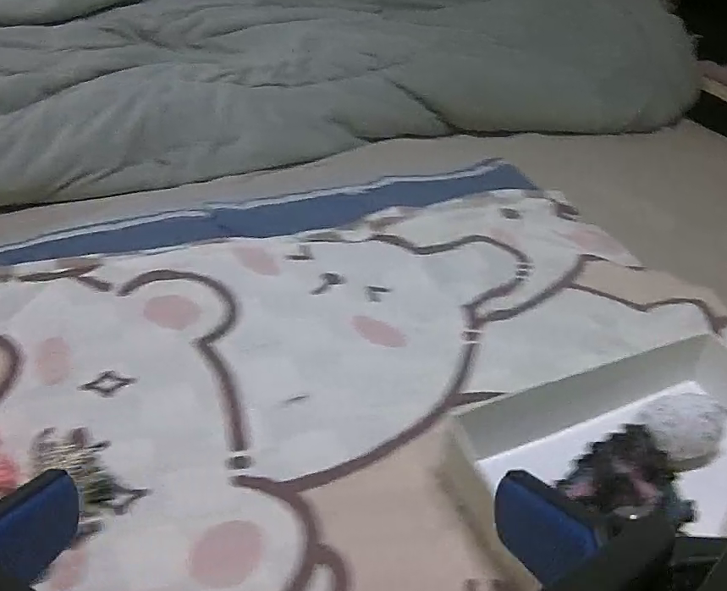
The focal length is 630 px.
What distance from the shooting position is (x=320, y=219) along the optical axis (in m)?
0.652

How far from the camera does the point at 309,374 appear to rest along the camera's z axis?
1.504 ft

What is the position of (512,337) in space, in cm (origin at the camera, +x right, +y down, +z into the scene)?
(12.6, 3.4, 52.3)

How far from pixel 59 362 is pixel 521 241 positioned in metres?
0.463

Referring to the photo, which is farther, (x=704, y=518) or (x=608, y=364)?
(x=608, y=364)

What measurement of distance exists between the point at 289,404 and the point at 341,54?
0.564 meters

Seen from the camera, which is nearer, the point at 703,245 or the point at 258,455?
the point at 258,455

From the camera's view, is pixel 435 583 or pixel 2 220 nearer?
pixel 435 583

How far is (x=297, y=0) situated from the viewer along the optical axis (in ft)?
3.163

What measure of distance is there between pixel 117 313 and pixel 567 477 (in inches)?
13.91

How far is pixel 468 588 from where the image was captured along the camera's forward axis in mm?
323

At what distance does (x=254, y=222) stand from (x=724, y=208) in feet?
2.351

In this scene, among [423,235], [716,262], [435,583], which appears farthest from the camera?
[716,262]

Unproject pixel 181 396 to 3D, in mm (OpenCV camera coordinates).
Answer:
(-124, 69, 418)

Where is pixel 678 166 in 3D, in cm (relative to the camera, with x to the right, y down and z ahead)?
(54.3, -22.3, 97.2)

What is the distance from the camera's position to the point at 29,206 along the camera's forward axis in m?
0.637

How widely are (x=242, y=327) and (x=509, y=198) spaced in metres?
0.360

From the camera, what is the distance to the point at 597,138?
101.7 centimetres

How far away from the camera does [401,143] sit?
0.868m

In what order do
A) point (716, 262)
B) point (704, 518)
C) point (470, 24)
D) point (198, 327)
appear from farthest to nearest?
point (470, 24) > point (716, 262) > point (198, 327) > point (704, 518)

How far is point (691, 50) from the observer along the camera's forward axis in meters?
1.122

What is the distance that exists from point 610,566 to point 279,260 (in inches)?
19.97

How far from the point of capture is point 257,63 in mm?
788
